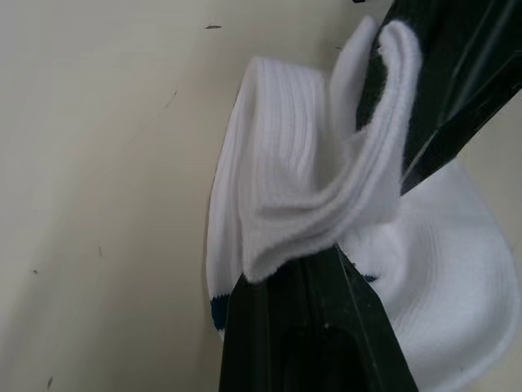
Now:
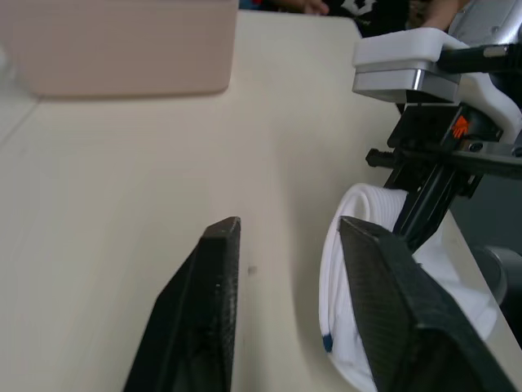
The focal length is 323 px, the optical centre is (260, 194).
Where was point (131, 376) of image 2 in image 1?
on the gripper
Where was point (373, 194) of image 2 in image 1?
moved
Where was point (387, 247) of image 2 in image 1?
on the gripper
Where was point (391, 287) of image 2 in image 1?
on the gripper
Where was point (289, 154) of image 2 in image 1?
out of view
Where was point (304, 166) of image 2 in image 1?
out of view
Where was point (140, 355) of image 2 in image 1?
on the gripper
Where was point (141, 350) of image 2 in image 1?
on the gripper
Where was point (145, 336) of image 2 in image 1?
on the gripper
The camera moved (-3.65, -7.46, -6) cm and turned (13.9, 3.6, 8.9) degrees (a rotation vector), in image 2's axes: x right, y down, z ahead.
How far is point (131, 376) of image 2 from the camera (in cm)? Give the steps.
In image 1: it moves with the camera, so can't triangulate
Depth by eye ≈ 5.2 cm
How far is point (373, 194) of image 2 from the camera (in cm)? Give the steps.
In image 1: it moved, so can't triangulate
Depth by eye ≈ 16.1 cm
